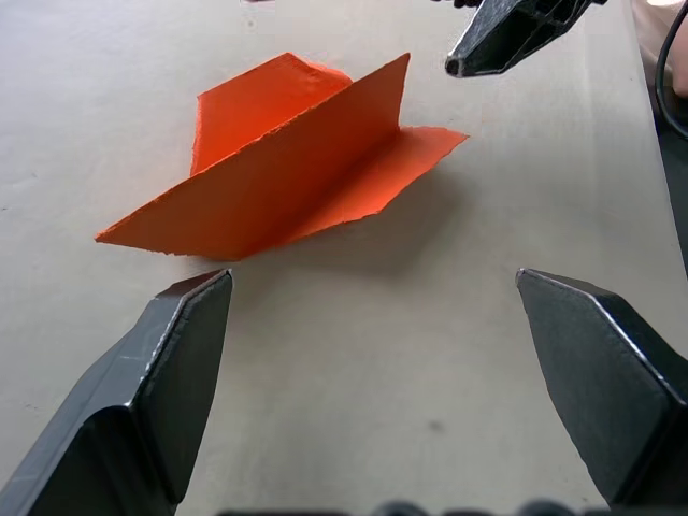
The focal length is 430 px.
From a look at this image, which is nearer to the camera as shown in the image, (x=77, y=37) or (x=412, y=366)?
(x=412, y=366)

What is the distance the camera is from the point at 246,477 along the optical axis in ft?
0.36

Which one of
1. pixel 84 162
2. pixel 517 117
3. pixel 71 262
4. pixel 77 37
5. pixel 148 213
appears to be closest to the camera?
pixel 148 213

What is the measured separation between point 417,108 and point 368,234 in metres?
0.09

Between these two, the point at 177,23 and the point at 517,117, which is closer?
the point at 177,23

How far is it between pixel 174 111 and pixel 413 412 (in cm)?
15.3

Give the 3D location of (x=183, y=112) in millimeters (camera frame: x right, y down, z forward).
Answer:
(-69, -62, 180)

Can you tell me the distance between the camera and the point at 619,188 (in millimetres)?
234

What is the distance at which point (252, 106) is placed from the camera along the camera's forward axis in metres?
0.18

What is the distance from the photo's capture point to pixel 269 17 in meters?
0.24

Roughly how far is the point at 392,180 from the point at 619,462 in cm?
12.1

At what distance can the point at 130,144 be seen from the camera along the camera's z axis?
0.539ft

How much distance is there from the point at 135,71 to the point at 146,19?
0.04 metres

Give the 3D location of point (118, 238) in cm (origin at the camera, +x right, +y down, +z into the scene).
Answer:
(-5.7, -0.5, 10.5)

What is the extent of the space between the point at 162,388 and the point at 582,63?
357 mm

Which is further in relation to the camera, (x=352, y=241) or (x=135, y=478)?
(x=352, y=241)

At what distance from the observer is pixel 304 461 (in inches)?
4.62

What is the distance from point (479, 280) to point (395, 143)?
0.234 feet

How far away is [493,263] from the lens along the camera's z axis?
179 mm

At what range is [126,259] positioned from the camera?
5.40 inches

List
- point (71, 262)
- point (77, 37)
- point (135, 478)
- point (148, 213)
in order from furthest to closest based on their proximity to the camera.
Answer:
1. point (77, 37)
2. point (71, 262)
3. point (148, 213)
4. point (135, 478)

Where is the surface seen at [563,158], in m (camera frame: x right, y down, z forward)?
(0.123, -0.055, 0.236)

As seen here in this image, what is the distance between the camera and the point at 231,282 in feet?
0.32
